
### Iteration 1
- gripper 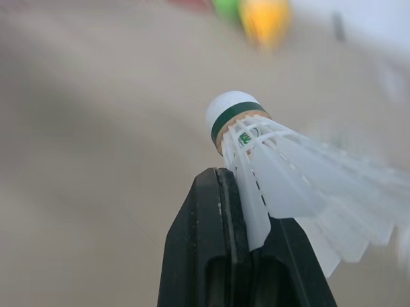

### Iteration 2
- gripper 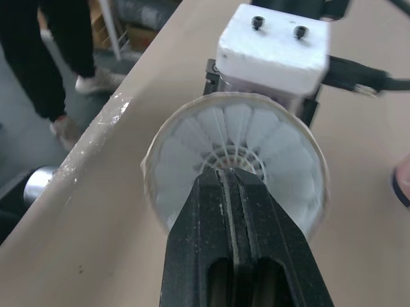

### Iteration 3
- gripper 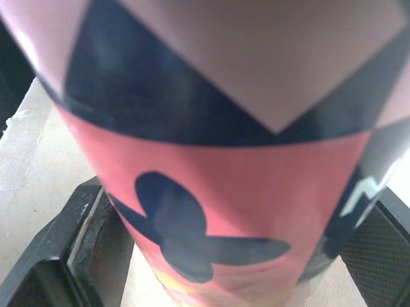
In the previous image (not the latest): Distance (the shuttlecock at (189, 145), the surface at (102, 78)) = 1180 millimeters.
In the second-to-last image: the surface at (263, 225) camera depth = 62 millimeters.
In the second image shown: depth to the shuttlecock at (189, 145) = 115 millimeters.
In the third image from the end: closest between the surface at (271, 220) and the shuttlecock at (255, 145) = The surface at (271, 220).
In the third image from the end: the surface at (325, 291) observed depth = 54 millimeters.
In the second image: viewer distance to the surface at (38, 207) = 229 millimeters.
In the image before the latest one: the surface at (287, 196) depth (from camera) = 110 millimeters.
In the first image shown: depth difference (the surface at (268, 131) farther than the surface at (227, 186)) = 21 millimeters.
